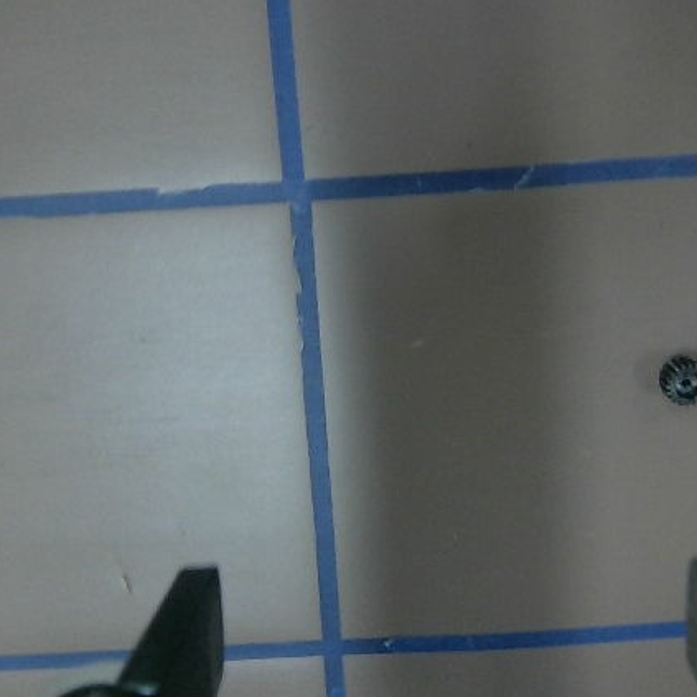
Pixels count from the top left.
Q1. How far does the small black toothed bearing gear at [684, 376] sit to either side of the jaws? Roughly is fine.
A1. 13cm right.

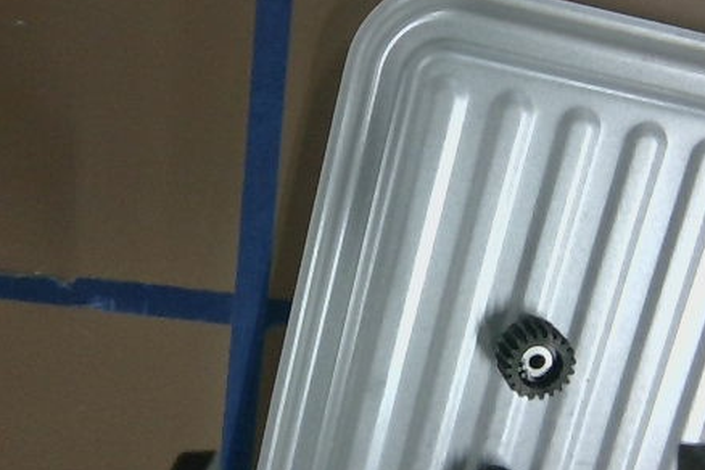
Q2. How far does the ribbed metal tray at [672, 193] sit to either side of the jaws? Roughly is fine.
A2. 7cm right.

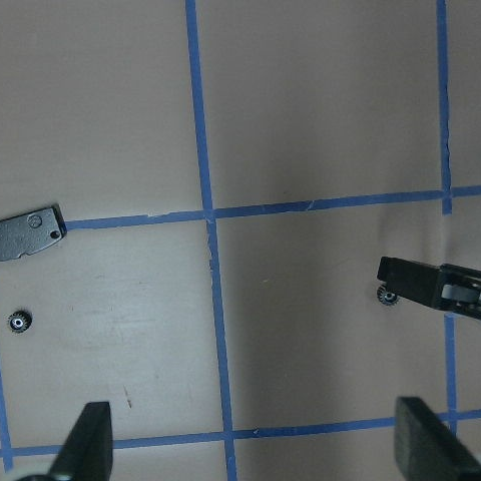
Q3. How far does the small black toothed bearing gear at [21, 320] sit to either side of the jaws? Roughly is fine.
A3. 21cm left.

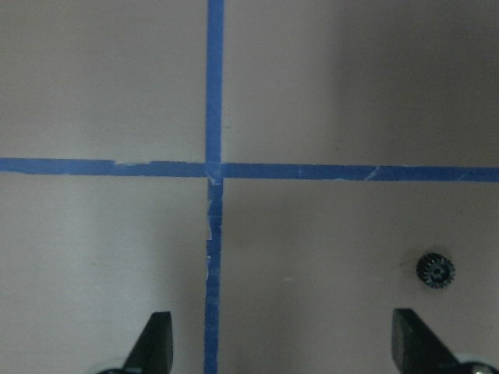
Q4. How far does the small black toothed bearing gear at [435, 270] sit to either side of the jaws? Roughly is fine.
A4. 11cm right.

